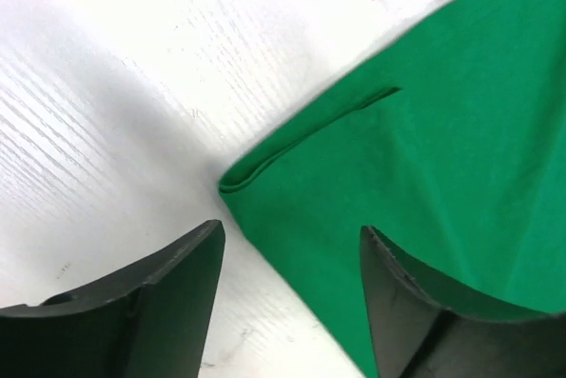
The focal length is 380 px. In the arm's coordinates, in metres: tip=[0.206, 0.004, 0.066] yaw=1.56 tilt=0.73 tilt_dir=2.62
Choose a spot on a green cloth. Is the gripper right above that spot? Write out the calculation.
Green cloth: pixel (461, 142)
Going straight down, the gripper lands at: (254, 197)
Gap right in the image ~ 0.140 m
Gap up in the image ~ 0.023 m
Image right, in the arm's axes = (cos(yaw), sin(yaw)) = (cos(1.56), sin(1.56)) = (0.011, 1.000)
Image up, in the arm's axes = (-sin(yaw), cos(yaw)) = (-1.000, 0.011)
Move = gap right * image right + gap up * image up = 0.140 * (0.011, 1.000) + 0.023 * (-1.000, 0.011) = (-0.021, 0.140) m
Goal = tip + move = (0.206, 0.004) + (-0.021, 0.140) = (0.185, 0.144) m
Length of the move = sqrt((-0.021)**2 + 0.140**2) = 0.142 m
Lined up (within 0.02 m)? 0.142 >= 0.02, so no
